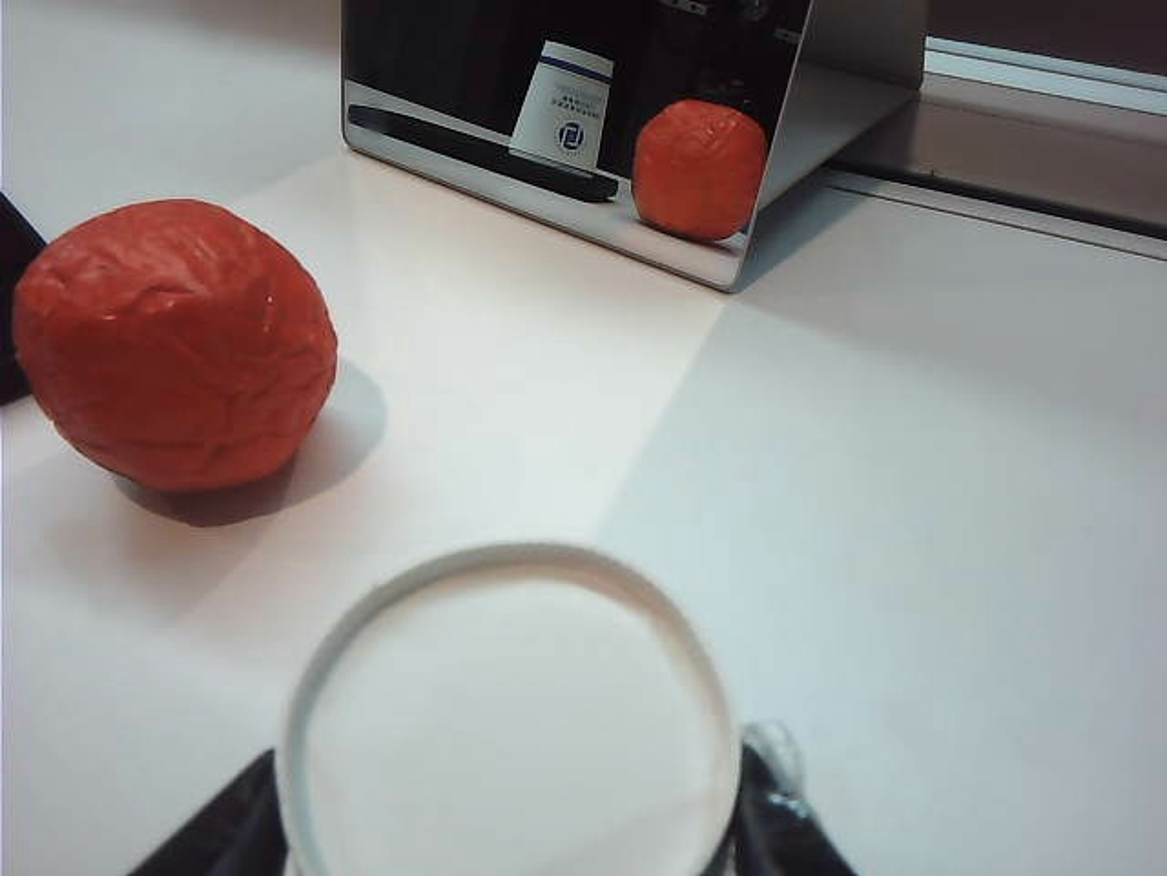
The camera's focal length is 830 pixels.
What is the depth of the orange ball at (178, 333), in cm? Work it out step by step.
Actual size ≈ 6.8 cm
Edge pixels: (97, 461), (247, 225)
Size in the image = √((247 − 97)² + (461 − 225)²) = 280 px
Depth = focal length × actual size / size in the image = 830 × 6.8 / 280 = 20.2 cm
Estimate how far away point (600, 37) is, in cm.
29.6
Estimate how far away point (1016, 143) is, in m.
0.40
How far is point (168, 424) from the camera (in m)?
0.20
